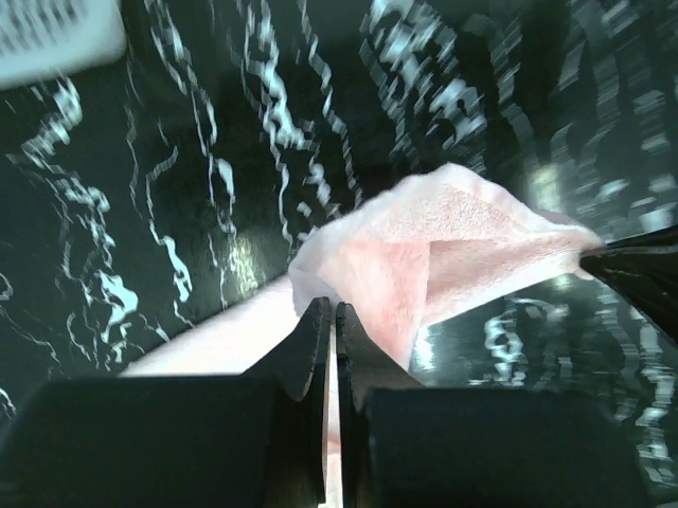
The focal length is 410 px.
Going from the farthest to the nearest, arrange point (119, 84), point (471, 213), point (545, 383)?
point (545, 383) → point (119, 84) → point (471, 213)

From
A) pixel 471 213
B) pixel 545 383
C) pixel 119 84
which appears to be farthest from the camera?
pixel 545 383

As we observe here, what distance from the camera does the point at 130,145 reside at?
30.8cm

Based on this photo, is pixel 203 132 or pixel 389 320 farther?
pixel 203 132

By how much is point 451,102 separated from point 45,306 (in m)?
0.358

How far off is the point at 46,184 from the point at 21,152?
0.091 feet

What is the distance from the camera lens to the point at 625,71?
314mm

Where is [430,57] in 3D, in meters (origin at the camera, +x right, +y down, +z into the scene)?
(0.067, -0.150, 0.306)

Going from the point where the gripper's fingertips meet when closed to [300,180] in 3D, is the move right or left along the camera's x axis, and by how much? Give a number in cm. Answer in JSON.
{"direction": "left", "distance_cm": 2.9}

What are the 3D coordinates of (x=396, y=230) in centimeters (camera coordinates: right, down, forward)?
(3.5, -1.7, 25.9)

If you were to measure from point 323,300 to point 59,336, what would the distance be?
0.973 feet

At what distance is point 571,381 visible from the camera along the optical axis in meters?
0.359

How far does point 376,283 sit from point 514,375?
180 mm

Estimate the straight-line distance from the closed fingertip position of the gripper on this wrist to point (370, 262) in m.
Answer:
0.113

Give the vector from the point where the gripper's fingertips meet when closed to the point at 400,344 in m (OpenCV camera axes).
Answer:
(0.043, 0.039, 0.130)

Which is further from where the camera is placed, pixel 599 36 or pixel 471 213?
pixel 599 36

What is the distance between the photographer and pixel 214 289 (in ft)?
1.084

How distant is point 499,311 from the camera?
34.4 cm

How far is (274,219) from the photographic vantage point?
1.058 ft

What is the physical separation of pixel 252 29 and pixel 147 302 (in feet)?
0.734

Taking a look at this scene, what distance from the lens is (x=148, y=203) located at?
1.037ft

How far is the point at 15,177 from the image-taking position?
0.308 m

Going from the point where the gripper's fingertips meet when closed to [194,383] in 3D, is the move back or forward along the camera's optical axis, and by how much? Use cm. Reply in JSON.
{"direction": "back", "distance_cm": 11.5}

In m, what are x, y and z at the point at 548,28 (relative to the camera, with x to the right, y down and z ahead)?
(0.156, -0.173, 0.306)

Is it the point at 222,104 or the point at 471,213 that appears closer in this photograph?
the point at 471,213

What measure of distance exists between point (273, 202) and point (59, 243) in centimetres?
17.0

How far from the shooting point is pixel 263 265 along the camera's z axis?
32.9 cm
